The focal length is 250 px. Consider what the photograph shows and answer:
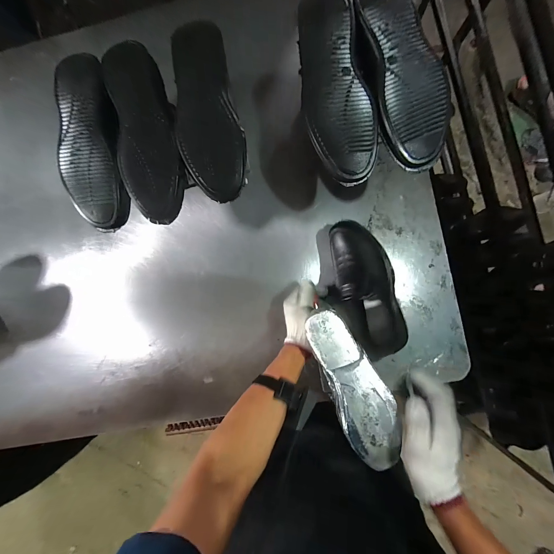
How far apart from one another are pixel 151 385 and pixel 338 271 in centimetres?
51.5

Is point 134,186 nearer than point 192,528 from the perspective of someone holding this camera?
No

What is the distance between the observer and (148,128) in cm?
40.1

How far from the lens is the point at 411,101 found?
37.7 cm

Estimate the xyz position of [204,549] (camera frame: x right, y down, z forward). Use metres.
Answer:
(-0.068, 0.255, 0.234)

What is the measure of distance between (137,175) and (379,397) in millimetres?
516

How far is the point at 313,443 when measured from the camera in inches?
18.53

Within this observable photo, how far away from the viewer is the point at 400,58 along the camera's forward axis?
0.371m

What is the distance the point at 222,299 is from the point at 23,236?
66.2 centimetres

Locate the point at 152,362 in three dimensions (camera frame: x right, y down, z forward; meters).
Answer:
(-0.296, 0.202, 0.594)

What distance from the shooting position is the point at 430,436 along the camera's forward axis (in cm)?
34.0

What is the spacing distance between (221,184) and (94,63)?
288 mm

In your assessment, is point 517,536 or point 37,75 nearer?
point 37,75

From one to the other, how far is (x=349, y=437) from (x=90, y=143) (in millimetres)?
631

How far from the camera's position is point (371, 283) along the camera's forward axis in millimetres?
476

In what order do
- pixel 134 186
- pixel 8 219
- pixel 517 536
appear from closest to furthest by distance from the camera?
pixel 134 186
pixel 8 219
pixel 517 536

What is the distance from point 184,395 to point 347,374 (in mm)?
416

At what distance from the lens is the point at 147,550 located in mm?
223

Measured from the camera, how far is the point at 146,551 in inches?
8.77

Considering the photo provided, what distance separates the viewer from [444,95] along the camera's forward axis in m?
0.366

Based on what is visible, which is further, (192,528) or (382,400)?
(382,400)

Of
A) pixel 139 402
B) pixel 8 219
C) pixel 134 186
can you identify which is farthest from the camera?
pixel 8 219

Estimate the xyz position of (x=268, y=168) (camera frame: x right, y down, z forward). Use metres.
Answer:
(-0.021, -0.247, 0.572)
